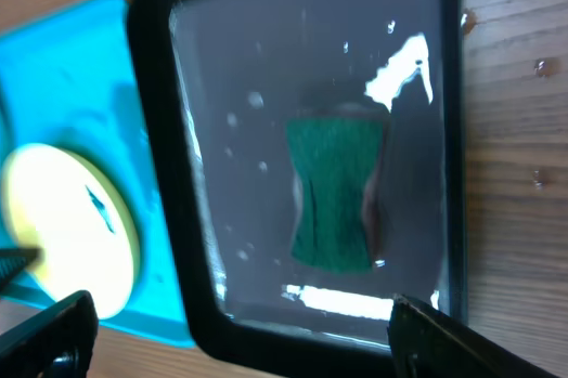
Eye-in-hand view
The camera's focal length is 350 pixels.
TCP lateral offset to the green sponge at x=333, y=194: Right by 5 centimeters.
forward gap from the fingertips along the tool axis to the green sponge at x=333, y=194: 11 centimeters.
